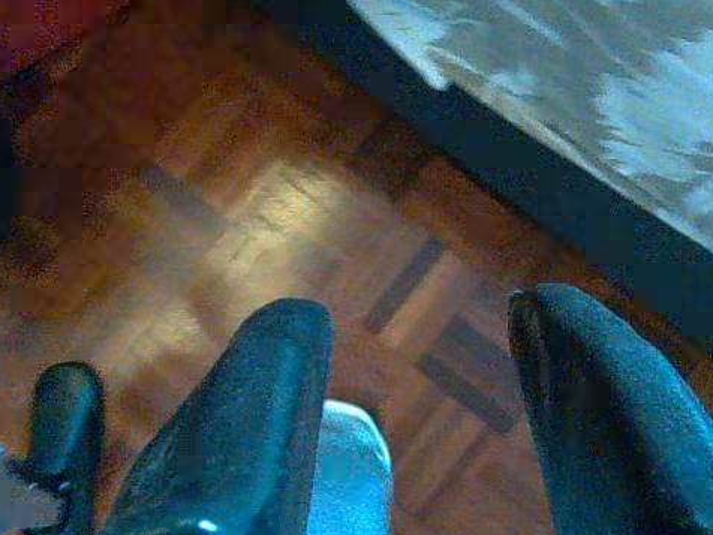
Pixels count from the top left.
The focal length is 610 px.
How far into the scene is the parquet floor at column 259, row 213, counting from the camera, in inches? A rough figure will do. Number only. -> 27
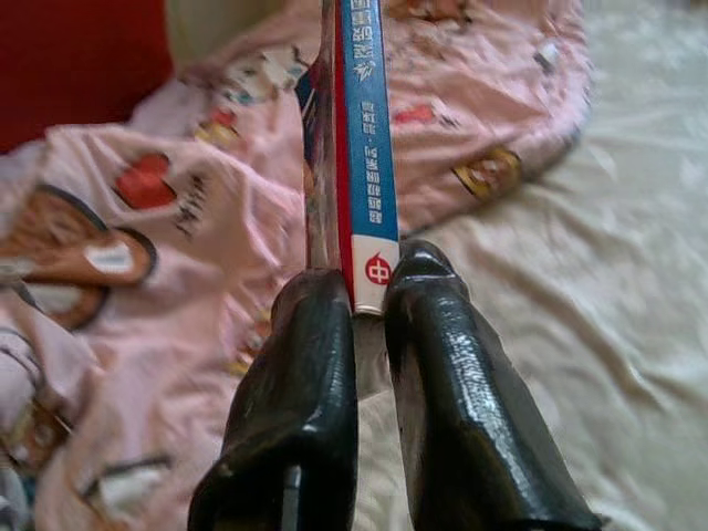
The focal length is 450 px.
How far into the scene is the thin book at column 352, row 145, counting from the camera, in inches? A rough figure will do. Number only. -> 4
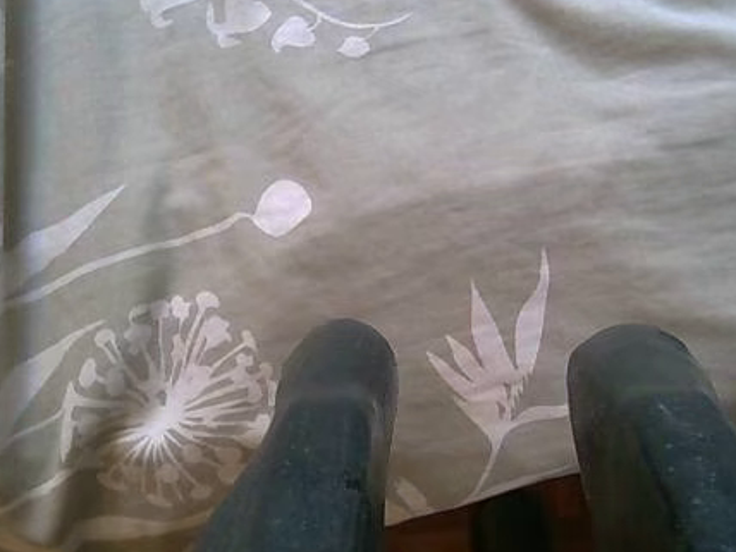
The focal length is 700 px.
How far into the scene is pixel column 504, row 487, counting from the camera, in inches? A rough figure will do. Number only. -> 11
